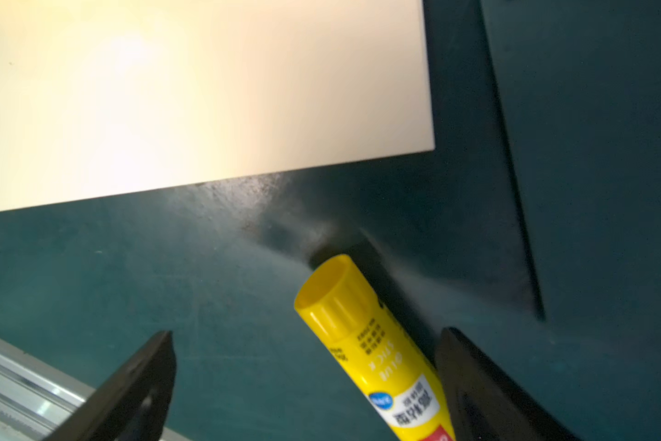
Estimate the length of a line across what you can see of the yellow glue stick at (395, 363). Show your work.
Real size ≈ 2.5 cm
Opposite edges: (361, 390), (417, 347)
Size in the image = √((417 − 361)² + (390 − 347)²) = 71 px
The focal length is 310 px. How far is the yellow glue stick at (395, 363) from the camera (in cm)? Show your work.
Depth = focal length × real size ÷ size in the image = 310 × 2.5 ÷ 71 = 10.9 cm
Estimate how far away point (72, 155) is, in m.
0.136
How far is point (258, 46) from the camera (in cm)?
10.4
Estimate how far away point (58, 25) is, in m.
0.117
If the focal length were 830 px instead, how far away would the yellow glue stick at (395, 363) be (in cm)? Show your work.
Depth = focal length × real size ÷ size in the image = 830 × 2.5 ÷ 71 = 29.2 cm
